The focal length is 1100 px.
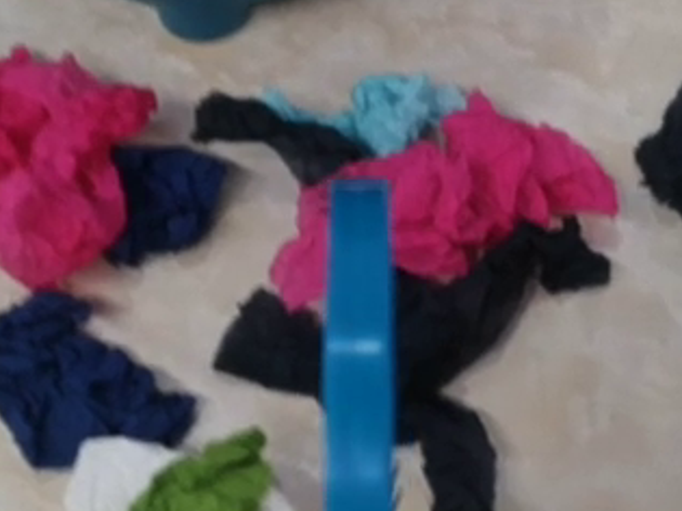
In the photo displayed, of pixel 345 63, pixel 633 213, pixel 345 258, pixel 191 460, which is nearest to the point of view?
pixel 345 258

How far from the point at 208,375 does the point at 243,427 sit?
22 mm

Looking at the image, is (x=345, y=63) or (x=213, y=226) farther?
(x=345, y=63)

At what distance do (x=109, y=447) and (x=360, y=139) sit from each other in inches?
5.36

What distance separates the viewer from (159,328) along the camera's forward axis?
35.9cm

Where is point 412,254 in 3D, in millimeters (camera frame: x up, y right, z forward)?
(0, 22, 339)

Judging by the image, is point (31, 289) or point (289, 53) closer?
point (31, 289)

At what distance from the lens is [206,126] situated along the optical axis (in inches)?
14.07

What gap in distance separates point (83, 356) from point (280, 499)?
0.281ft

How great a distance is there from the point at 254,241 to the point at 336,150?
0.140ft

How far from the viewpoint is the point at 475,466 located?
310mm

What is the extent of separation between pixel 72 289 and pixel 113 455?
76 millimetres

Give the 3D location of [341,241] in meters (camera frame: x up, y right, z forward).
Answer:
(0.002, 0.000, 0.136)

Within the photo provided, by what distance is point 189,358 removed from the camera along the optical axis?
35.2 centimetres

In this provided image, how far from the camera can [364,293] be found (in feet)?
0.424

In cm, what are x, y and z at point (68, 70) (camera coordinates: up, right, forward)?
(6.7, -9.8, 38.9)

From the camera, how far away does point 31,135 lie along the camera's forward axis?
376mm

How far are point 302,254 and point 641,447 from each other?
0.394 ft

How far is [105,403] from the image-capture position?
33.2cm

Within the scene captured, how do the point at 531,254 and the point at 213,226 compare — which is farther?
the point at 213,226

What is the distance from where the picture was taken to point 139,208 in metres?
0.370

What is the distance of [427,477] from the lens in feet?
1.016

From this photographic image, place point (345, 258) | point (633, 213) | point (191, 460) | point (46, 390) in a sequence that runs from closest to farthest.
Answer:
point (345, 258)
point (191, 460)
point (46, 390)
point (633, 213)
